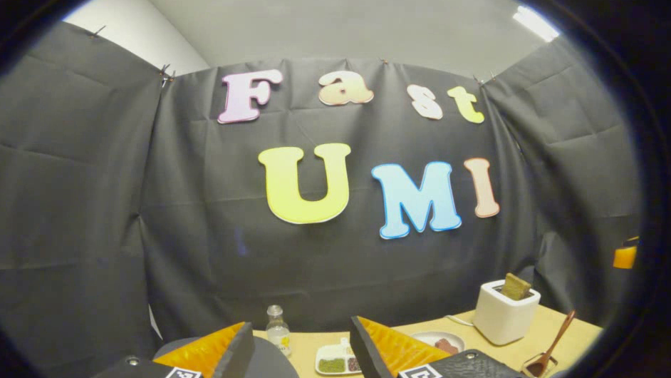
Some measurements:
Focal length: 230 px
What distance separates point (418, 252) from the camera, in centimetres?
77.8 centimetres
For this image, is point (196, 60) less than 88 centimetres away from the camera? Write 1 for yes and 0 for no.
0
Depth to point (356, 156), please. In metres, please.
0.859 metres
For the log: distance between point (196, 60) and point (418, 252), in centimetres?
310.5 centimetres
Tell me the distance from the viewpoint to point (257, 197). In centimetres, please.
77.8 centimetres
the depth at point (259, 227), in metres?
0.749 metres
